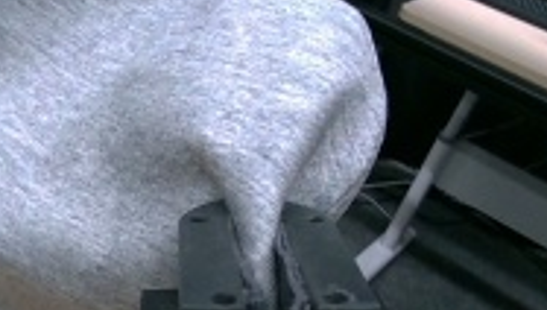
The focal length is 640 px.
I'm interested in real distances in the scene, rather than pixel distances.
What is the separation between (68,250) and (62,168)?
24 mm

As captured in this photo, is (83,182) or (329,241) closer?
(329,241)

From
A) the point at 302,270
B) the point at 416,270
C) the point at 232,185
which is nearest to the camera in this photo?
the point at 302,270

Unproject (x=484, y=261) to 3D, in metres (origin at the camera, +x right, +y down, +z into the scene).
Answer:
(0.580, 0.302, 1.832)

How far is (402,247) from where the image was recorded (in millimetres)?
1716

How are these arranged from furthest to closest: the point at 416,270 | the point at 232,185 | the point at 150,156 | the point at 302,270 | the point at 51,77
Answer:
the point at 416,270, the point at 51,77, the point at 150,156, the point at 232,185, the point at 302,270

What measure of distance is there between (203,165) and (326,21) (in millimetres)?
57

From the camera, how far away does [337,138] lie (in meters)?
0.145

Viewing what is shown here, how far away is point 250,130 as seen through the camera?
11.9 centimetres

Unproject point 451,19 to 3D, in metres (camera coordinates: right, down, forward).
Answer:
(0.290, -0.222, 1.116)

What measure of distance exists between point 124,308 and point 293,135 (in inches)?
2.20

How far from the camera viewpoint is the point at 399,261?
1.721 meters

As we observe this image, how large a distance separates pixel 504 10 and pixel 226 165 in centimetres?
122.6

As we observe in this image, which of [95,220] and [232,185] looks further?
[95,220]

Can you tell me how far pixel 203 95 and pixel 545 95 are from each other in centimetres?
90.6

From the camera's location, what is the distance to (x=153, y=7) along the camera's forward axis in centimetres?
17.3

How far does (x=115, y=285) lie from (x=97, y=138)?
3.9 cm

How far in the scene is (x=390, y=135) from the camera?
2.026 m

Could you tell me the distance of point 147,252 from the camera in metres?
0.133

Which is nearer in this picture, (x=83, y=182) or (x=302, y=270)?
(x=302, y=270)

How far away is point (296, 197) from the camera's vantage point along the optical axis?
5.14 inches

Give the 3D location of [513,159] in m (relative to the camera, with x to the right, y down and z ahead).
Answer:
(0.615, 0.016, 1.739)

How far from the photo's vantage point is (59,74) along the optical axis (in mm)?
168
